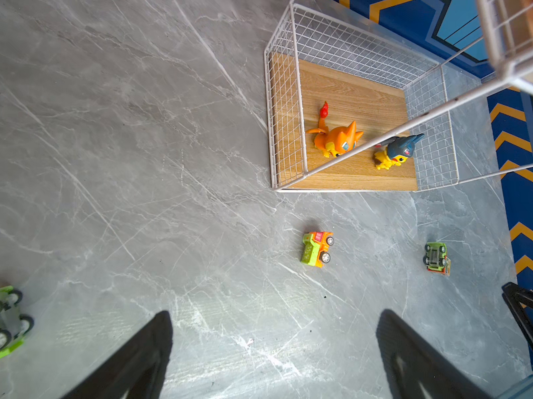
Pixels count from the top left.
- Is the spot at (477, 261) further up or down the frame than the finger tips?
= up
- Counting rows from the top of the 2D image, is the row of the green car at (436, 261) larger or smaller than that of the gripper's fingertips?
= smaller
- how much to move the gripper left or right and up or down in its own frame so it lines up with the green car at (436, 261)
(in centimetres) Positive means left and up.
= [-29.4, -19.3]
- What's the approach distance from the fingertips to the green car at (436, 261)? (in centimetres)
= 24.8
